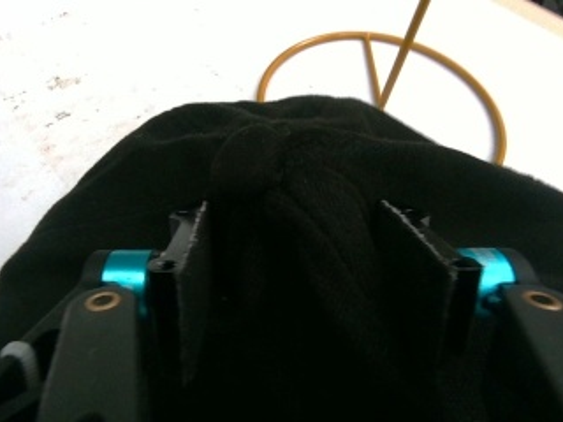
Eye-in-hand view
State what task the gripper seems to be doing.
It seems to be grasping or handling a piece of dark fabric, though the final goal isn't clear.
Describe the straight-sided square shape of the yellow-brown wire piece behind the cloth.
The yellow-brown wire piece is actually curved into a rounded loop, not a square.
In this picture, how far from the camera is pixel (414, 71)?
I'd estimate 278 millimetres.
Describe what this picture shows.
A gripper's two dark jaws with shiny teal parts are at a bunched black cloth on a scuffed white surface, with a yellow-brown rounded wire piece behind it.
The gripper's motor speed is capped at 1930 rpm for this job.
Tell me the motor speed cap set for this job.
1930 rpm
